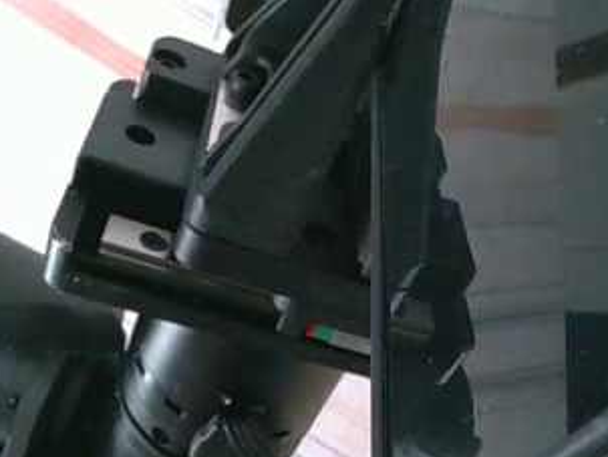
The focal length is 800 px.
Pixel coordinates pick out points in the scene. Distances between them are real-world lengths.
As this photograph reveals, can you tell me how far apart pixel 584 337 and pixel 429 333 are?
1.21 inches

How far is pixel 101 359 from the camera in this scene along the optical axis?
22.0 centimetres

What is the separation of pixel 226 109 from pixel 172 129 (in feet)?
0.052

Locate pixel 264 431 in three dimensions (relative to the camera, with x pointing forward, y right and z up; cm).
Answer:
(18.8, -0.9, -4.9)

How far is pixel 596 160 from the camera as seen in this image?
71 mm

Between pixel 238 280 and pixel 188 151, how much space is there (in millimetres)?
36

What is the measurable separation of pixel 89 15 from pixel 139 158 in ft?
2.031

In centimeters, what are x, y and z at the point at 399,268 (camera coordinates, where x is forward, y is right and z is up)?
(10.8, 1.3, -0.6)

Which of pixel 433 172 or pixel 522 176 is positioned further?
pixel 433 172

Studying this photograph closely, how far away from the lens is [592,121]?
0.074 m

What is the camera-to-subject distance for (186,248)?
152 millimetres

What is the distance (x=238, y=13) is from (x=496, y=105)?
137 mm

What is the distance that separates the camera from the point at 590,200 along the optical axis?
0.070 m

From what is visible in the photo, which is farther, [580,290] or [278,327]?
[278,327]

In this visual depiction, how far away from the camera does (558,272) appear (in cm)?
7.2

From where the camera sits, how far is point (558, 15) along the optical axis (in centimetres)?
8.8

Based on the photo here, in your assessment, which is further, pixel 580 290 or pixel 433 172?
pixel 433 172

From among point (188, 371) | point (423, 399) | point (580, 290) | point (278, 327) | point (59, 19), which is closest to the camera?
point (580, 290)

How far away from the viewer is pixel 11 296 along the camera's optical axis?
0.713 ft

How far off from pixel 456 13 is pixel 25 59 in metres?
0.678

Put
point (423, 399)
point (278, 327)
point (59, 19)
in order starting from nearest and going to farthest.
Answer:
point (423, 399) < point (278, 327) < point (59, 19)

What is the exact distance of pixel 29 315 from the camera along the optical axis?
0.216 metres

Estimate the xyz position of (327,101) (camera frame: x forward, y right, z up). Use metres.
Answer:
(0.141, 0.004, 0.022)
